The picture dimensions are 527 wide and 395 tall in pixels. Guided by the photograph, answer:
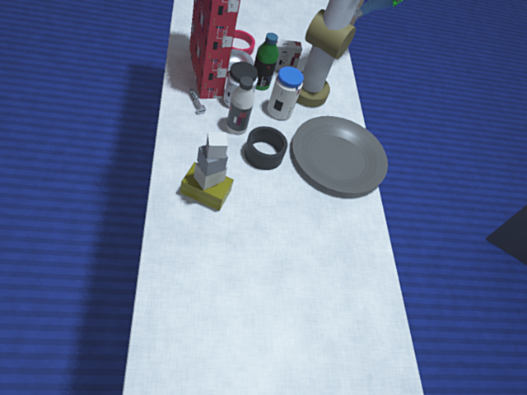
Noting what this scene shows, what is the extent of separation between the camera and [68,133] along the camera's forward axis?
6.922ft

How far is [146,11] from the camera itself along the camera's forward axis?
2730mm

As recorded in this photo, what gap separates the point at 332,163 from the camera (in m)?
1.115

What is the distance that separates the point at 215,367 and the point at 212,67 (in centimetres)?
66.5

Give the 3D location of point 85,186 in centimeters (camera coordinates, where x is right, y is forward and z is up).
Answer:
(-76.9, 197.2, 4.8)

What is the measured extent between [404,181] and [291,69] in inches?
57.65

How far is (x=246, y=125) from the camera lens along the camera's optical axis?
109.4 centimetres

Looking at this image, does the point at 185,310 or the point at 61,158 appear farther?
the point at 61,158

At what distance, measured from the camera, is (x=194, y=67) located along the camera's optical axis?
1.187 meters

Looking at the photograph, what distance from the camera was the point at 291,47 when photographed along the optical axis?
3.977 feet

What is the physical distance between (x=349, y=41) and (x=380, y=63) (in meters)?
1.957

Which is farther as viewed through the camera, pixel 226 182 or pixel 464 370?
pixel 464 370

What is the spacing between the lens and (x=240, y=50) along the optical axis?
4.088ft

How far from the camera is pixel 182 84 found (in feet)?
3.830

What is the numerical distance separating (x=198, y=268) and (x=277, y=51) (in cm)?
58.0

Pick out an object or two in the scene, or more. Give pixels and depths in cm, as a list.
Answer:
- plate [340, 154]: 113.8 cm

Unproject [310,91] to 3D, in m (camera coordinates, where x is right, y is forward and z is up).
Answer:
(0.122, 1.199, 0.278)

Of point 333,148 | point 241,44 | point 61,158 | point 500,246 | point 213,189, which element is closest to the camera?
point 213,189
